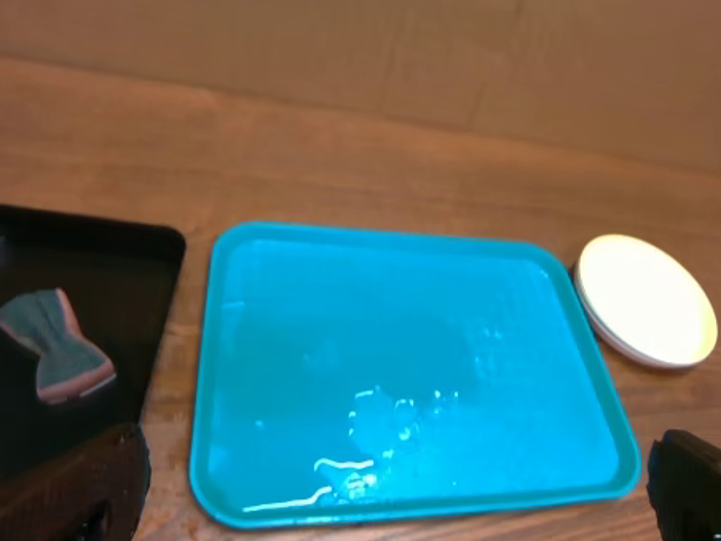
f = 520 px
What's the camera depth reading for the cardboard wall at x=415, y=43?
68.3 centimeters

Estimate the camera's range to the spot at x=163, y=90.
69.1 centimeters

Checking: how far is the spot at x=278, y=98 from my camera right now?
73.2 centimeters

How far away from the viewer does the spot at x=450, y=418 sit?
48.2 centimeters

